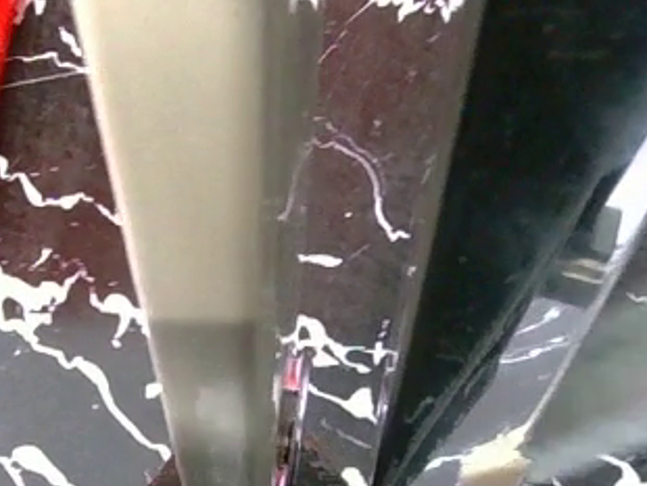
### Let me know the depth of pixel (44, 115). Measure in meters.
approx. 0.265 meters

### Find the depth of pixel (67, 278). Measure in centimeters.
approx. 26.3 centimeters

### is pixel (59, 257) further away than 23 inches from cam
no

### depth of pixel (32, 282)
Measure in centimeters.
approx. 27.0 centimeters

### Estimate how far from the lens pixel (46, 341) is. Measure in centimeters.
approx. 26.8 centimeters

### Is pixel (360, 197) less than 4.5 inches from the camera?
no

